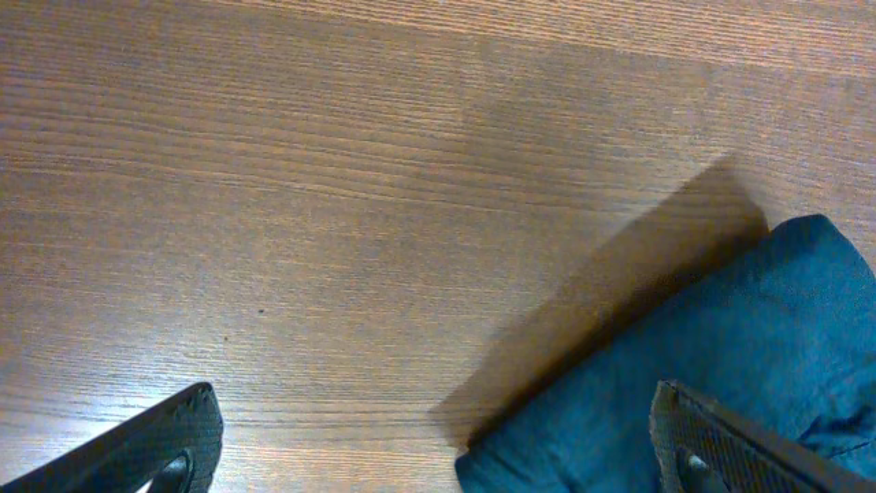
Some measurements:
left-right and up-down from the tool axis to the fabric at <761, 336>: 7 in right, 3 in down
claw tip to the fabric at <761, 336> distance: 9 in
